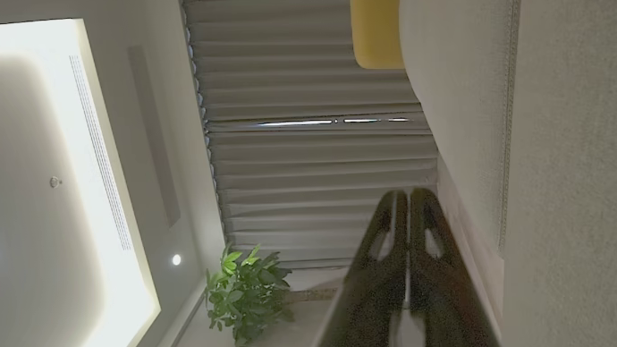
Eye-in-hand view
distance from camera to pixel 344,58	365.4 cm
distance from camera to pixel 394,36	265.8 cm
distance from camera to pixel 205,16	372.5 cm
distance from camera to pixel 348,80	372.3 cm
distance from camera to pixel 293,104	388.0 cm
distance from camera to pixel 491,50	53.1 cm
